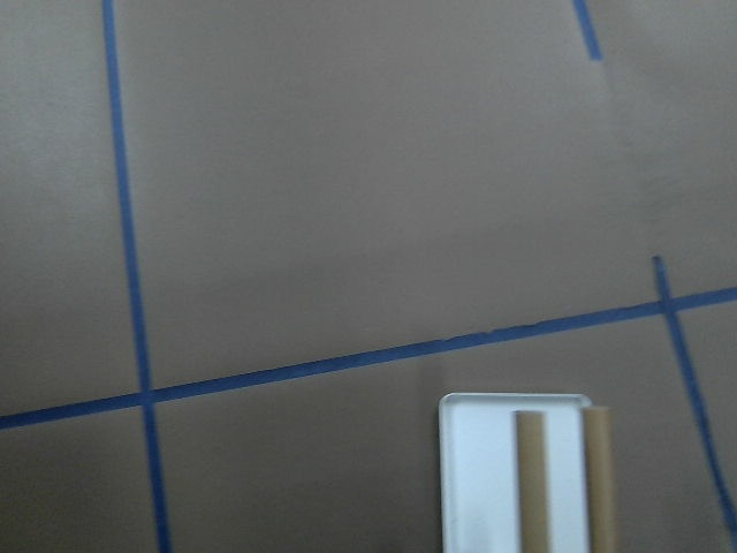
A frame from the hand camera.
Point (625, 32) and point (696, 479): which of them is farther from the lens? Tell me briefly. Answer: Point (625, 32), by depth.
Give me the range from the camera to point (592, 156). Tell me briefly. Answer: Somewhere near 41.9 centimetres.
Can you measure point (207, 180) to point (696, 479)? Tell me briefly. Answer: ~43.1 centimetres
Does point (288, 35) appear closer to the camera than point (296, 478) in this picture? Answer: No
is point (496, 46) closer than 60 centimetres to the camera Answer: Yes
